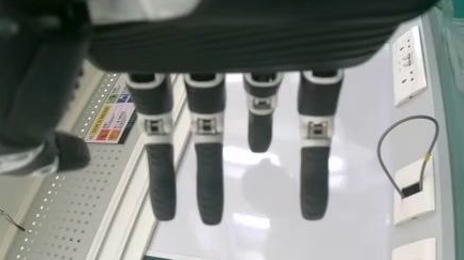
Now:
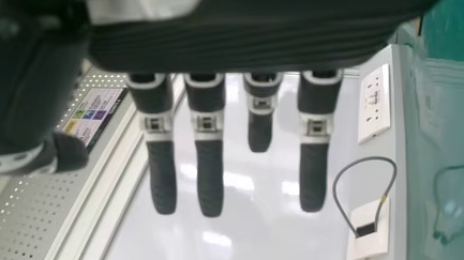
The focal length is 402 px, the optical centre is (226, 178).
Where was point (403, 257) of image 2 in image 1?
[451, 214]
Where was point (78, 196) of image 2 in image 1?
[121, 178]
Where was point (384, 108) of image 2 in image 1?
[418, 69]
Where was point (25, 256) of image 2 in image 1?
[72, 241]
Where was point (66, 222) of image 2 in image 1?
[111, 204]
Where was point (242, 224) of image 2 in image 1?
[287, 192]
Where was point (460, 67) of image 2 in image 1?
out of view
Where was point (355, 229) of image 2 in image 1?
[400, 190]
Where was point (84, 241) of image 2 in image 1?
[131, 221]
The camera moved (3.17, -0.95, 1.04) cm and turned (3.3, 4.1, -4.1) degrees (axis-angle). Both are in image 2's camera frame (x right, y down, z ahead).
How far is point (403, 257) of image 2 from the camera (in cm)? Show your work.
In image 1: (451, 214)
Lens distortion: too large to triangulate
Depth by eye ≈ 62.9 cm
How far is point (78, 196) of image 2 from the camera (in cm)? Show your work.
In image 1: (121, 178)
Lens distortion: too large to triangulate
Depth by eye ≈ 103.6 cm
